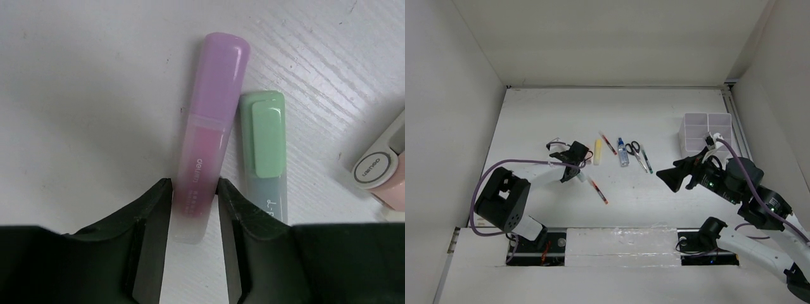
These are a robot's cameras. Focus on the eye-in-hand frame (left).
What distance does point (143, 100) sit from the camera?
0.138 meters

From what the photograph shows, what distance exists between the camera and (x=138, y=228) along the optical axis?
76mm

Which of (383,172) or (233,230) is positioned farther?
(383,172)

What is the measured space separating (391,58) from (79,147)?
0.181 m

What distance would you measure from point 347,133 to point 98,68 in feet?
0.474

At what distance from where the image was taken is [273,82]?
135 mm

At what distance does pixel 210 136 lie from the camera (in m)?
0.133

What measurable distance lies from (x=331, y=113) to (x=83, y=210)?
160mm

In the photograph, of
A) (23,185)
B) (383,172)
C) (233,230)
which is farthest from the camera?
(23,185)

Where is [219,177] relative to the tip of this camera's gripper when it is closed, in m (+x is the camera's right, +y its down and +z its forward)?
(0.015, -0.003, 0.000)

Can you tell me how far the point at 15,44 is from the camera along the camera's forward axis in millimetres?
130

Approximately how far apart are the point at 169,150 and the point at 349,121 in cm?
10.5

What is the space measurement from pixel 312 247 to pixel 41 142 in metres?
0.158

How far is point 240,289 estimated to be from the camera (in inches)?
2.68

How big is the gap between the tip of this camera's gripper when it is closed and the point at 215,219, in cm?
2.9

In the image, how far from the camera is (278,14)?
4.99 inches

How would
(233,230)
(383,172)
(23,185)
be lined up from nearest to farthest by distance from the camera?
(233,230) < (383,172) < (23,185)

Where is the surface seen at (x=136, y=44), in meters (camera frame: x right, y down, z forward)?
(-0.036, -0.059, 0.130)

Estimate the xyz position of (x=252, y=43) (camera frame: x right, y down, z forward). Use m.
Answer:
(0.026, -0.059, 0.130)

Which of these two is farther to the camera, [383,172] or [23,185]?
[23,185]

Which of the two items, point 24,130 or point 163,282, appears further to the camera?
point 163,282

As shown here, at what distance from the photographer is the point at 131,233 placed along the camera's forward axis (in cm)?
7.0

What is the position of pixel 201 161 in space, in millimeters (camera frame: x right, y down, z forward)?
(-2, 3, 137)

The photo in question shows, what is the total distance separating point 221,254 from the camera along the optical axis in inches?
6.43

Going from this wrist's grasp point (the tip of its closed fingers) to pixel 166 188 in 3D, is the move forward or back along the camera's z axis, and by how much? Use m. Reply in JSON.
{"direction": "back", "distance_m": 0.025}

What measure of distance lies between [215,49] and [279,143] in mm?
59

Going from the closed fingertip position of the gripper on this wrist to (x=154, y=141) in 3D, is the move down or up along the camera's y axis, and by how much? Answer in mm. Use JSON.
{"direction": "up", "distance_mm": 24}
